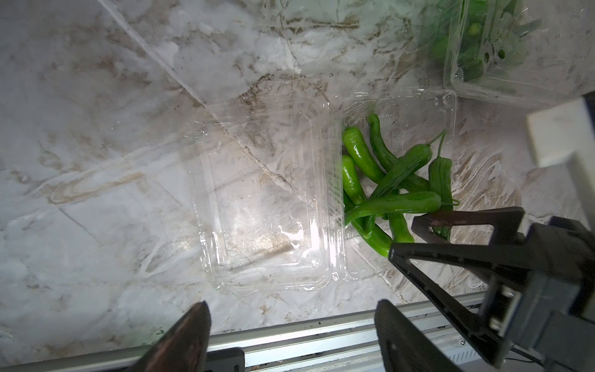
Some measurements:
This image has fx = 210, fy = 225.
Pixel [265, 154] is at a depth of 0.220 metres.
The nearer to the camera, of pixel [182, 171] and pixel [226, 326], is pixel [182, 171].
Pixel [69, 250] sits 0.191 metres from the camera.
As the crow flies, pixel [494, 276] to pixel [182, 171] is 0.248 metres.
